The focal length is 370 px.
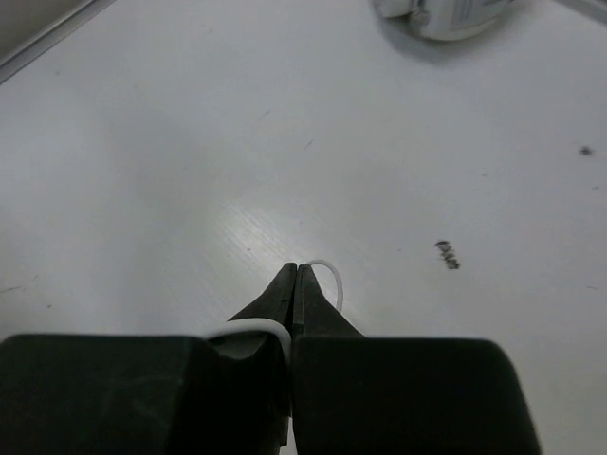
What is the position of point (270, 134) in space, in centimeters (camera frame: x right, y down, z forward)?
(-4.4, -9.6, 39.5)

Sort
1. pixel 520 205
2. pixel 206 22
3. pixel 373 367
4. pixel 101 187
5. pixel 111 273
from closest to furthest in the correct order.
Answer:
1. pixel 373 367
2. pixel 520 205
3. pixel 111 273
4. pixel 101 187
5. pixel 206 22

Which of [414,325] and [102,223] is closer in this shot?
[414,325]

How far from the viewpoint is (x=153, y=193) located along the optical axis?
388mm

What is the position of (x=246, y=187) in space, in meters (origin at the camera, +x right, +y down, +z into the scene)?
(-0.066, -0.038, 0.376)

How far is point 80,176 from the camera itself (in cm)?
40.8

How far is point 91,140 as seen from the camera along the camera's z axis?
1.390 feet

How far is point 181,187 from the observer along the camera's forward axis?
0.386 m

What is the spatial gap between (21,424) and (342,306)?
303mm

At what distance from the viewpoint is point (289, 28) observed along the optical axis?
0.445 metres

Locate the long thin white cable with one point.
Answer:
(340, 283)

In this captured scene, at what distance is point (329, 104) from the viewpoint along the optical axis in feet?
1.308

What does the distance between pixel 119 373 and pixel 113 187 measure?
0.418 metres

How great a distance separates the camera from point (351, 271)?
0.333 metres

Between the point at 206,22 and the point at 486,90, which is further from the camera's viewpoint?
the point at 206,22

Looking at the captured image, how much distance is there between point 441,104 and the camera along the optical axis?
1.252ft

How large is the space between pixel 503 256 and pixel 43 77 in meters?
0.573

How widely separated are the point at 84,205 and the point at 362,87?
1.061 feet
